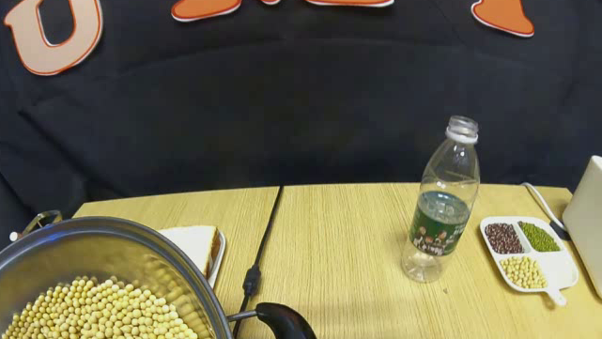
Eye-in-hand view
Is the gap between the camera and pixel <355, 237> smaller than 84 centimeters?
Yes.
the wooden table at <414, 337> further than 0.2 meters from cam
Yes.
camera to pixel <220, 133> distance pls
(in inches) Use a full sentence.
In this image, the depth of pixel <220, 133> is roughly 20.5 inches.
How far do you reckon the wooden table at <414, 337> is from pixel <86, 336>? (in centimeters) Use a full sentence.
The direct distance between the wooden table at <414, 337> and pixel <86, 336> works out to 31.3 centimeters.
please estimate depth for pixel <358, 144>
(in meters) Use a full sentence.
Pixel <358, 144> is at a depth of 0.536 meters.
